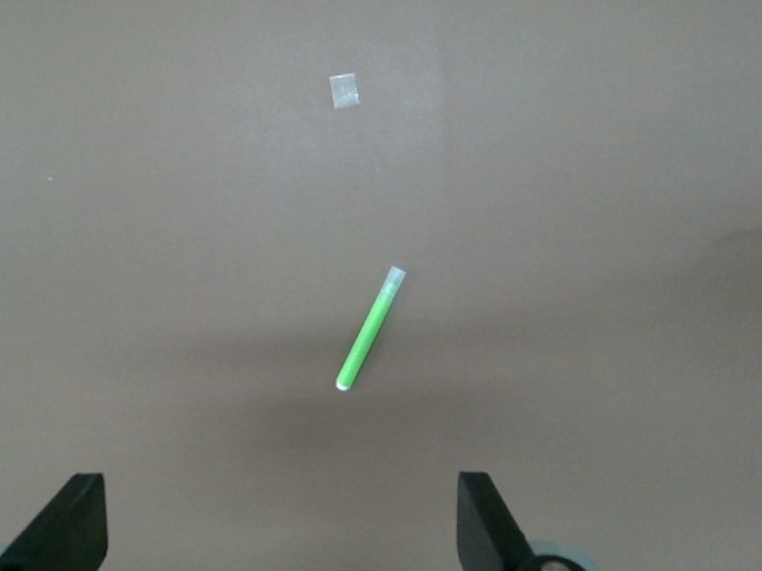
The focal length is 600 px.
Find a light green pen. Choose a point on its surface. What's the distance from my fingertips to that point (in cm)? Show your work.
Where the fingertips would meet: pixel (282, 486), depth ≈ 16.4 cm
Light green pen: pixel (379, 311), depth ≈ 57.2 cm
Ahead = object depth - fingertip depth = 57.2 - 16.4 = 40.8 cm
Right of the fingertips ≈ 6.7 cm
Down from the fingertips ≈ -1.3 cm
Straight-line distance = √(ahead² + right² + down²) = √(40.8² + 6.7² + (-1.3)²) = 41.4 cm
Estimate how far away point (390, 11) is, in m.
0.548
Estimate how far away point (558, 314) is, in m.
0.570
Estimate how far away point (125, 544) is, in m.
0.625
